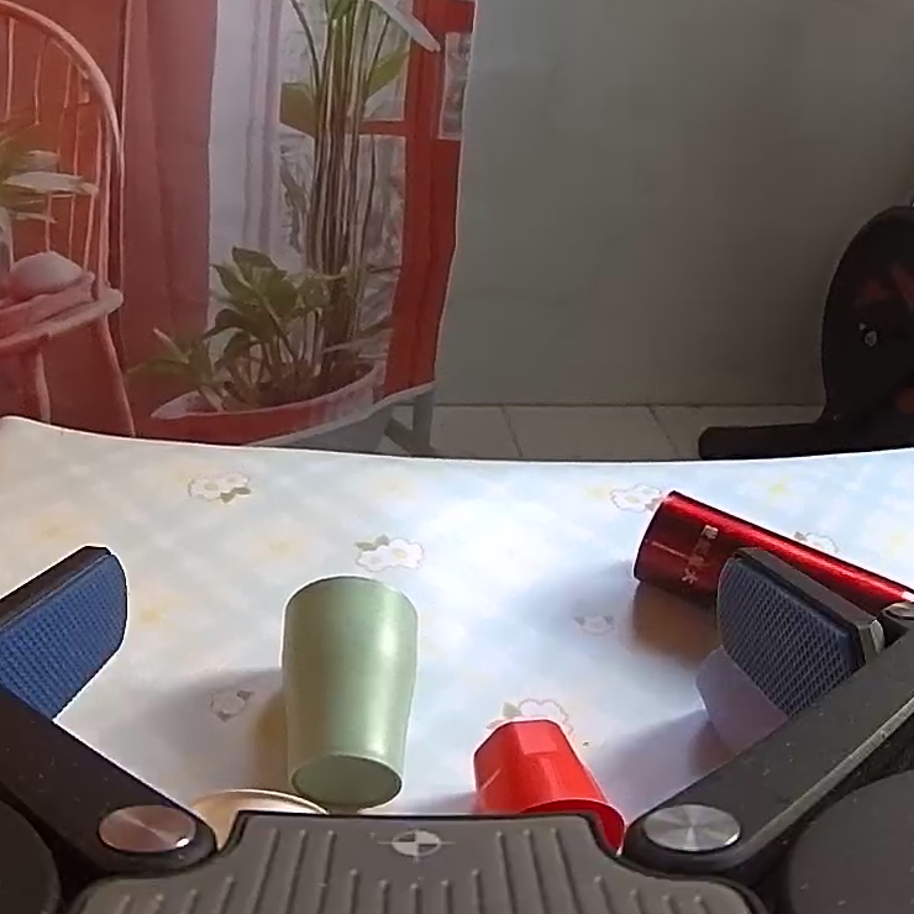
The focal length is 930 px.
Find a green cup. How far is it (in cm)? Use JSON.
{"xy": [351, 697], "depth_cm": 39.7}
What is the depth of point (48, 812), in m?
0.061
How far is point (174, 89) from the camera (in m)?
0.914
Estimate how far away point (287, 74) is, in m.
0.999
